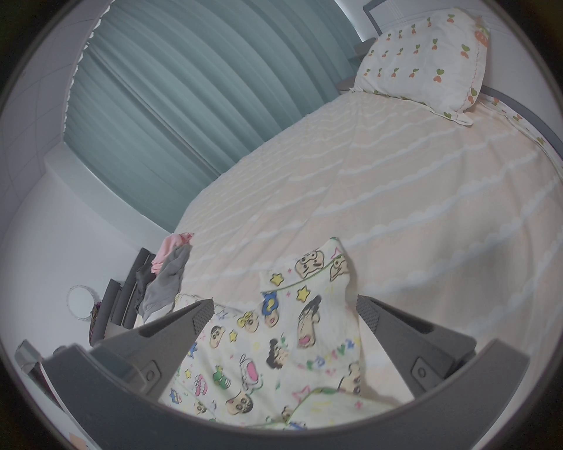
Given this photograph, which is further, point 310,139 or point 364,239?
point 310,139

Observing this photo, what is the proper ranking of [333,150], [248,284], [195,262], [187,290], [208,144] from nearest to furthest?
[248,284]
[333,150]
[187,290]
[195,262]
[208,144]

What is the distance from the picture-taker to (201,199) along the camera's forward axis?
111.9cm

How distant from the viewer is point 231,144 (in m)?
1.244

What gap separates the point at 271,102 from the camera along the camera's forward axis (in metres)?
0.984

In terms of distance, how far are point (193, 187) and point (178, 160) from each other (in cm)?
35.7

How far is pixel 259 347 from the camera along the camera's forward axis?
185 mm

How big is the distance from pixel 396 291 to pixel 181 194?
2097 millimetres

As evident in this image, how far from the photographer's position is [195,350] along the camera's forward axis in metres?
0.243

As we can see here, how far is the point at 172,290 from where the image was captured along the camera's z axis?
447 mm

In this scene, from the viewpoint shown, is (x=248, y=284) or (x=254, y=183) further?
(x=254, y=183)

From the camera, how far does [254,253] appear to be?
32.4 centimetres

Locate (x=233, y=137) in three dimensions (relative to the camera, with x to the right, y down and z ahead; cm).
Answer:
(-42.0, -77.8, 119.2)

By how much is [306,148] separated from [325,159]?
0.153 m

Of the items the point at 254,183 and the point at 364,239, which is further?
the point at 254,183

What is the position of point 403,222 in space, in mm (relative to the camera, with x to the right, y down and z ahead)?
(165, -4, 172)

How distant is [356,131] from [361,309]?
447mm

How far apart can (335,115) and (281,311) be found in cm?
69.9

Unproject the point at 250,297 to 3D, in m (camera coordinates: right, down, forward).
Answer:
(-0.056, 0.131, 0.257)

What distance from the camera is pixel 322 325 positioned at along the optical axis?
0.137m

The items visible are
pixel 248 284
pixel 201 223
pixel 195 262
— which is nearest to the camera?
pixel 248 284

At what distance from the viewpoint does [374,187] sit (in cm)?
23.2

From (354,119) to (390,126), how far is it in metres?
0.157
